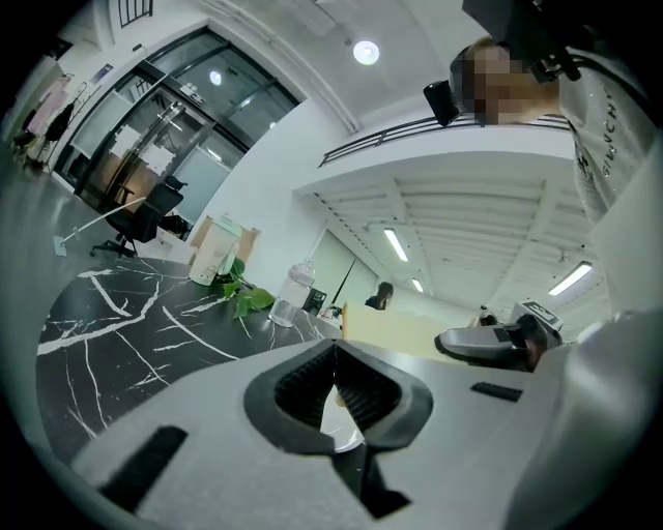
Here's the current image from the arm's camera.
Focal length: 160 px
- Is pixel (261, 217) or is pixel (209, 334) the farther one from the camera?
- pixel (261, 217)
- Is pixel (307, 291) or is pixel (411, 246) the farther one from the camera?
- pixel (411, 246)
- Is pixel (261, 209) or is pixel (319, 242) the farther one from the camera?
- pixel (319, 242)
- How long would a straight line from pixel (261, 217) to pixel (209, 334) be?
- 306cm
